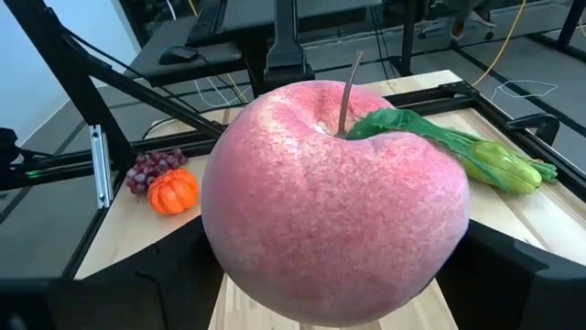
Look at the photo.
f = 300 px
Tell me the distance from the camera to the pumpkin at column 172, row 191. Approximately 18.5 inches
Tell me the distance from the camera to the peach at column 334, row 198. Approximately 2.6 inches
Tell me the distance from the camera to pixel column 116, row 27. Approximately 119.3 inches
